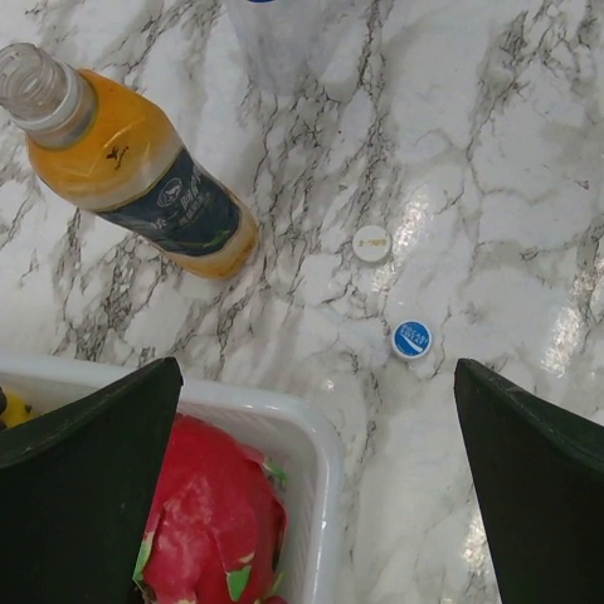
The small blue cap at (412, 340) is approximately 2.8 cm in width.
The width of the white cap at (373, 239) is 2.8 cm.
